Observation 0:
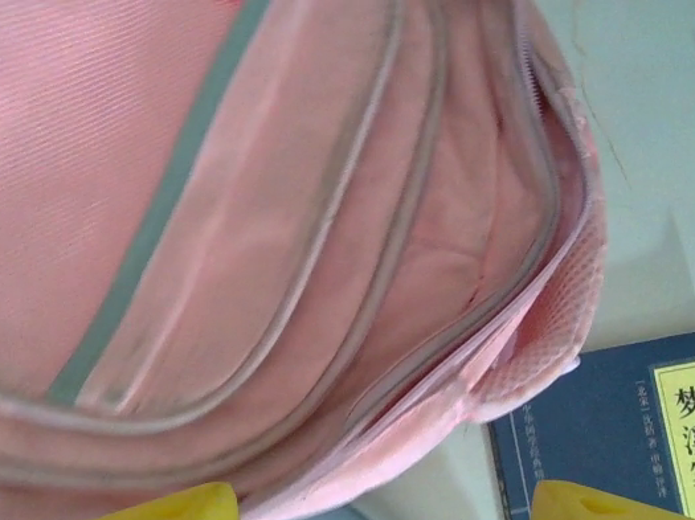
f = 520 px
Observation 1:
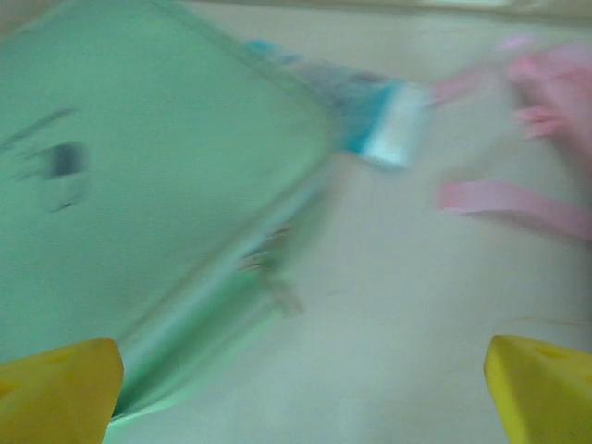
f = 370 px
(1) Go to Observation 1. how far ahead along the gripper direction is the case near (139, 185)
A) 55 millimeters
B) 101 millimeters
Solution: B
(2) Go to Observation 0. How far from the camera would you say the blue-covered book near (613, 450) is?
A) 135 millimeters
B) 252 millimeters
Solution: B
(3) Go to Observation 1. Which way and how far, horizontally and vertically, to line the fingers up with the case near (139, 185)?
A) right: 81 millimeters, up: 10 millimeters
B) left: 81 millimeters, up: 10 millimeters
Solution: B
